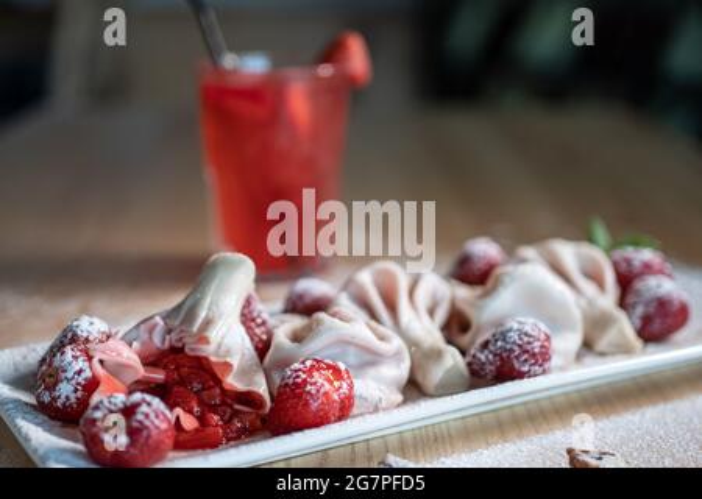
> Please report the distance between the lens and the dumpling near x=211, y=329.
68.0 centimetres
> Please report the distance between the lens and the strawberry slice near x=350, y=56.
92.9 centimetres
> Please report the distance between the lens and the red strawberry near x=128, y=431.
62.0 centimetres
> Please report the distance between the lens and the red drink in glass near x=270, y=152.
91.3 centimetres
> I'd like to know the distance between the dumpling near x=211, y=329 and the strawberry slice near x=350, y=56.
28.7 centimetres
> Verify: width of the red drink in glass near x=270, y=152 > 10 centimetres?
no
